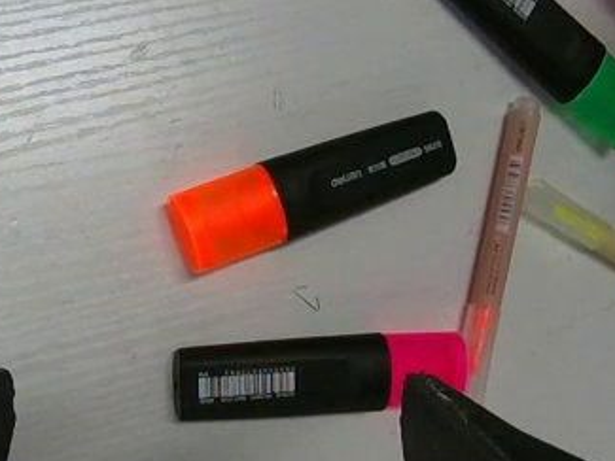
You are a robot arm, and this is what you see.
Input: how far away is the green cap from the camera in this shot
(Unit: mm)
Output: 281 mm
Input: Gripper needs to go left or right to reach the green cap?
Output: right
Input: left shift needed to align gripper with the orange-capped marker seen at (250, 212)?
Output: no
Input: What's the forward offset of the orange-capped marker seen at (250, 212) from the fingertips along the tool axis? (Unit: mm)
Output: 89 mm
